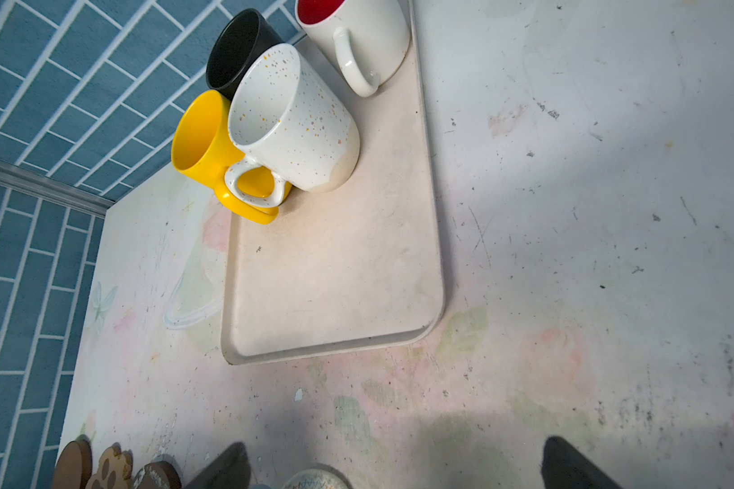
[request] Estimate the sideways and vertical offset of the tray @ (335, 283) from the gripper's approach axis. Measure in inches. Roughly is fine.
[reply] left 2 in, down 2 in
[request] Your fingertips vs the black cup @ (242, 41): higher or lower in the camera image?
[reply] lower
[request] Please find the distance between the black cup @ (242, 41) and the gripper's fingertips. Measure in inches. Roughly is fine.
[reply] 15 in
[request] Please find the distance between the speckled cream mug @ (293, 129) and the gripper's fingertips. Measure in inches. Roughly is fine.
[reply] 9 in
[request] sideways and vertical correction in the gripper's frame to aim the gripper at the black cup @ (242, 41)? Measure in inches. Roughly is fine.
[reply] left 6 in, up 6 in
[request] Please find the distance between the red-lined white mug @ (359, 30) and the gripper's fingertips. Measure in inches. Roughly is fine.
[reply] 12 in
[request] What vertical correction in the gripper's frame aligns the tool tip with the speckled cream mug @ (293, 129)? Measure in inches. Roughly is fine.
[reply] up 3 in
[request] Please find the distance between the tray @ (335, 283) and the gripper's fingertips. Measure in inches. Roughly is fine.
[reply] 8 in
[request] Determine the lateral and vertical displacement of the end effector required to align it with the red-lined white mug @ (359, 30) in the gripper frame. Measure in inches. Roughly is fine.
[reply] left 1 in, up 6 in
